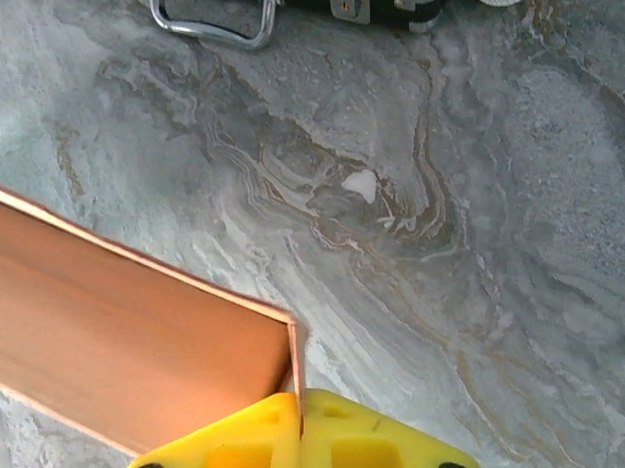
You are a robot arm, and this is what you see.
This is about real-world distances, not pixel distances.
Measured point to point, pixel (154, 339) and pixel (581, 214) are 220 mm apart.
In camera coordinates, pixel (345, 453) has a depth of 71 mm.
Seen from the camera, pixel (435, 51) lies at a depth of 286 mm.
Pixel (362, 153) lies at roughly 268 mm from the camera.
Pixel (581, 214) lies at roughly 234 mm from the camera.
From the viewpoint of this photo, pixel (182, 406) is 103 mm away.
